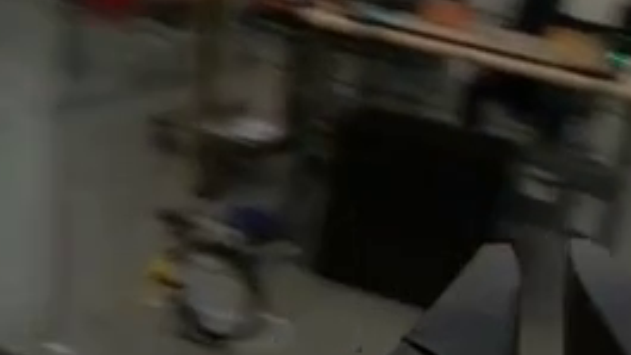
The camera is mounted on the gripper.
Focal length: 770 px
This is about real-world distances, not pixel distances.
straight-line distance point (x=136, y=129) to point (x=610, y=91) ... 222 cm
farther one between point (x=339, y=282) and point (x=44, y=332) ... Point (x=339, y=282)
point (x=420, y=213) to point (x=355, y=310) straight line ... 36 cm
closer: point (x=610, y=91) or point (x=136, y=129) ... Point (x=610, y=91)
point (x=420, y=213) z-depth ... 243 cm
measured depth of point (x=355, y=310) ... 246 cm
